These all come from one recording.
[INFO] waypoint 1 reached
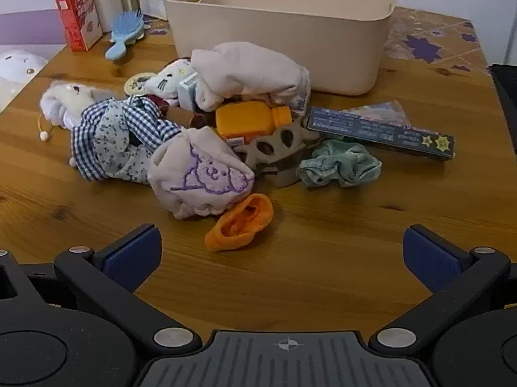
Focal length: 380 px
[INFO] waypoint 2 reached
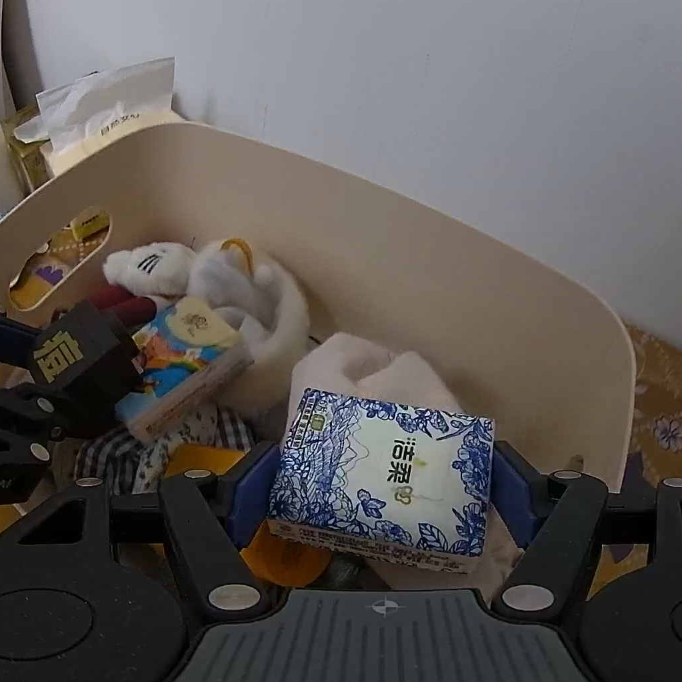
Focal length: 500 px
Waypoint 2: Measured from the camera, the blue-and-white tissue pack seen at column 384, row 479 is 4.9in away.
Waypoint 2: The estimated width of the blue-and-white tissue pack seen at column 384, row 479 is 2.2in.
